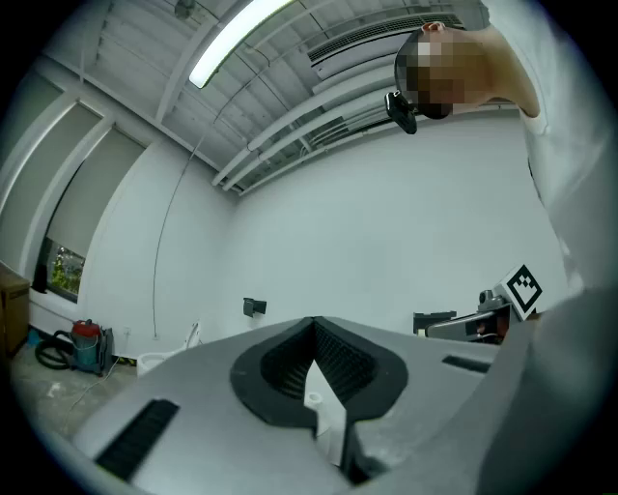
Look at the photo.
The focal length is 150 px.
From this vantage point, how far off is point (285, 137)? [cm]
124.5 centimetres

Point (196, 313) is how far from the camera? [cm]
144.2 centimetres

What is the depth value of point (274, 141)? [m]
1.592 metres

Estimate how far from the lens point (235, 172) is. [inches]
78.3 inches

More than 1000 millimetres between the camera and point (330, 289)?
no

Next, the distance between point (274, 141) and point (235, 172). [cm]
84.0 centimetres

